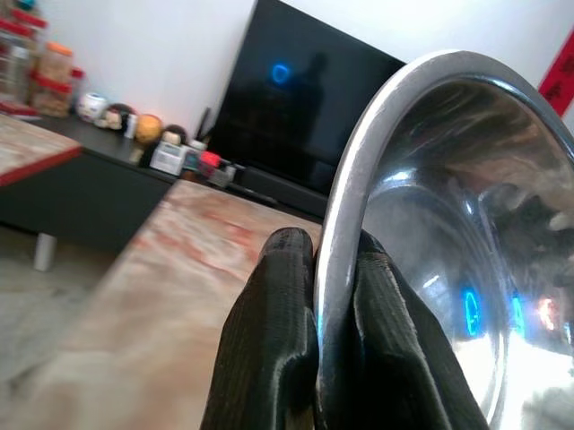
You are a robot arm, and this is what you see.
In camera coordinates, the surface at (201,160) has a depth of 1.290 m.
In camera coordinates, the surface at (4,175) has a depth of 0.476 m.
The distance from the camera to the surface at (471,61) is 0.106 m.
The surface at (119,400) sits 0.237 m from the camera.
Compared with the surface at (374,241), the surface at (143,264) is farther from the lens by 0.328 m.
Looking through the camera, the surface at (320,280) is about 0.068 m away.
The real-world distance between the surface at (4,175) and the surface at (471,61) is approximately 0.566 m.
